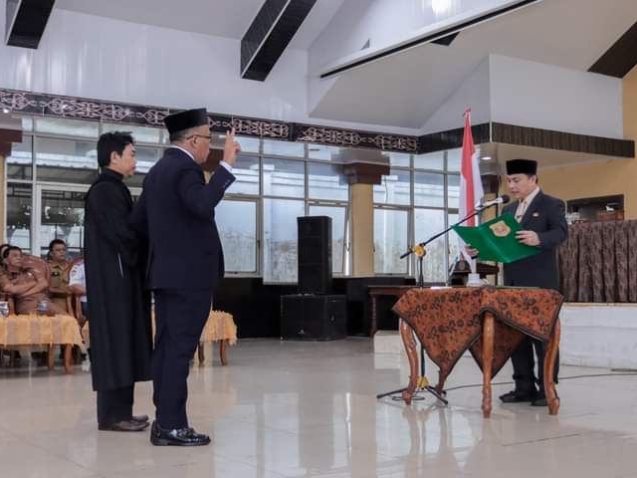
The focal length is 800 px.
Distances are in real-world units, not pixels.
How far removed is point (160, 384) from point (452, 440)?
48.7 inches

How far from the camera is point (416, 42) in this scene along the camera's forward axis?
9220 millimetres

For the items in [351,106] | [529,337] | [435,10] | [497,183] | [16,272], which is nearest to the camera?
[529,337]

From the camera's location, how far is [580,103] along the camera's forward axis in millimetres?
11443

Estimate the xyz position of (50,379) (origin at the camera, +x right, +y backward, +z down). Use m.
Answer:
(-2.04, -6.07, 1.07)

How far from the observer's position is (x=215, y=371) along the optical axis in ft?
21.4

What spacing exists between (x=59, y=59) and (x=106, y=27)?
710 millimetres

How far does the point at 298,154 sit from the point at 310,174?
0.62 metres

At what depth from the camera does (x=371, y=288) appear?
1091 cm

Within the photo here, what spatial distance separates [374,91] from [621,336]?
17.3ft

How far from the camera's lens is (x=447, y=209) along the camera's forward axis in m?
14.4

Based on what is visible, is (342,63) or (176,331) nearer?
(176,331)

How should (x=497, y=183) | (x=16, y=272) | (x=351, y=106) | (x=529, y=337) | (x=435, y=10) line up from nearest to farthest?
(x=529, y=337)
(x=16, y=272)
(x=435, y=10)
(x=351, y=106)
(x=497, y=183)

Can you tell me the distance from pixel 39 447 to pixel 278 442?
0.98 meters

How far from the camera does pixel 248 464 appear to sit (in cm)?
289

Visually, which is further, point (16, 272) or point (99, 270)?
point (16, 272)

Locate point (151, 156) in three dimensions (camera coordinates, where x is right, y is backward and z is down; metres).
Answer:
(-2.44, -11.65, -1.20)

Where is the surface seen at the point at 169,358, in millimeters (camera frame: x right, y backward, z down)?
(-598, -3201, 478)

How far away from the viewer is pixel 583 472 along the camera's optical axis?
274cm

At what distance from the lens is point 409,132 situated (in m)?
11.8

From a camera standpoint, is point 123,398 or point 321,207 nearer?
point 123,398

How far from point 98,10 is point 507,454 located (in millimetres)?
7974

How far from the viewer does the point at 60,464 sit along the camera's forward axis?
2.93 meters
